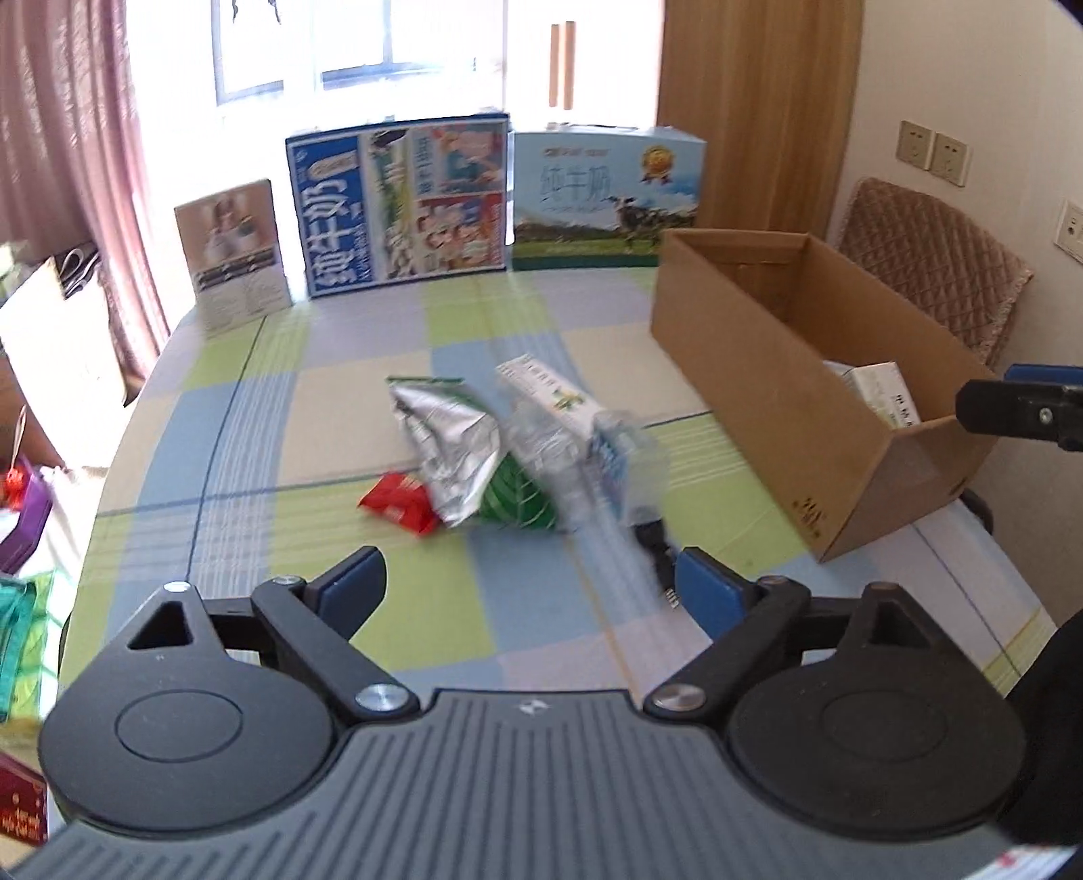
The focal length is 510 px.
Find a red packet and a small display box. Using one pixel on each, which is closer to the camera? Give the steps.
Red packet: pixel (401, 503), depth ~ 35.4 cm
Small display box: pixel (233, 254), depth ~ 51.3 cm
Depths: 35.4 < 51.3
Closer to the camera: red packet
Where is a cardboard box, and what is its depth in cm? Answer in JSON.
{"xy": [743, 380], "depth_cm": 40.0}
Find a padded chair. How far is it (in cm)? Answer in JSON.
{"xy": [933, 256], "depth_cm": 65.3}
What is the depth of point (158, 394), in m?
0.462
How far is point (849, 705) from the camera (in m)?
0.051
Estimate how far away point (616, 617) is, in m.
0.304
